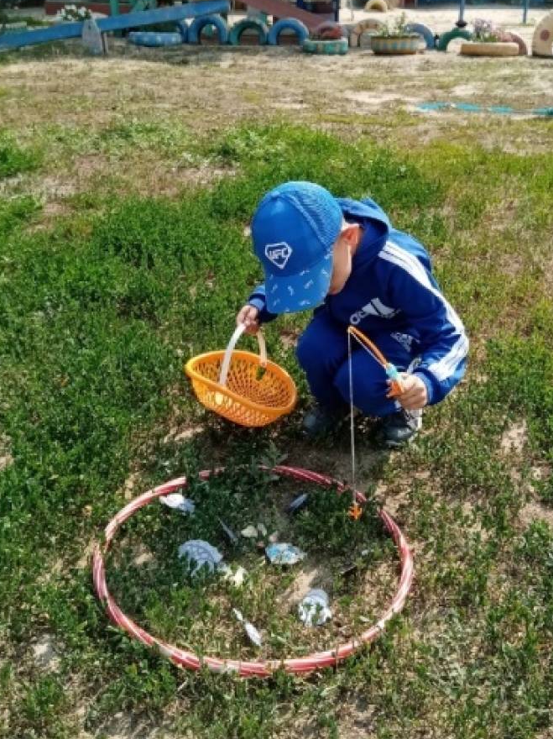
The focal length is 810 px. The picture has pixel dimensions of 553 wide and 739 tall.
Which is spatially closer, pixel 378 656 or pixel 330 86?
pixel 378 656

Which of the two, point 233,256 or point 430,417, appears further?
point 233,256

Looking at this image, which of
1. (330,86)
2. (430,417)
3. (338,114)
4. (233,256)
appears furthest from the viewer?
(330,86)

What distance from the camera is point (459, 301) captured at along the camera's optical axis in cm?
413

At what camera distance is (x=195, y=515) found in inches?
107

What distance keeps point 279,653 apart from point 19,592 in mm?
798

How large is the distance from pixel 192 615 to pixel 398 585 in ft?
2.05

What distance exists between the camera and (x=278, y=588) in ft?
8.28

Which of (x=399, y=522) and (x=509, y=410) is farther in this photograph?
(x=509, y=410)

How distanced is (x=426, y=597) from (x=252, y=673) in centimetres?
60

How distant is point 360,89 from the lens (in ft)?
33.5

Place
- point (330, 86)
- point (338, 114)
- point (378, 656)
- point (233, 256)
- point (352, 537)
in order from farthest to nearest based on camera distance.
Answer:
1. point (330, 86)
2. point (338, 114)
3. point (233, 256)
4. point (352, 537)
5. point (378, 656)

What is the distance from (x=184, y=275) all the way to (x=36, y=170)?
2.63 metres

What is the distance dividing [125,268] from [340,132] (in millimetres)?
3811

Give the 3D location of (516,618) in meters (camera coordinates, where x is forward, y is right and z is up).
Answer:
(2.34, 0.68, -0.70)

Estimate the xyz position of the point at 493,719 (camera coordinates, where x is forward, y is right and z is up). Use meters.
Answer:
(2.08, 0.55, -0.87)

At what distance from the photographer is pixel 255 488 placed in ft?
9.52

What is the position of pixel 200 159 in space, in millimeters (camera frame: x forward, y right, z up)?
(6615, -628, 1728)

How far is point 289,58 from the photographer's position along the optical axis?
1342cm

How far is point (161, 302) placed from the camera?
4.10 meters

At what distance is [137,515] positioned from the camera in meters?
2.76

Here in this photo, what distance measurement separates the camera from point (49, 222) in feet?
17.5

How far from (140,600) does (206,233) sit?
2.82m
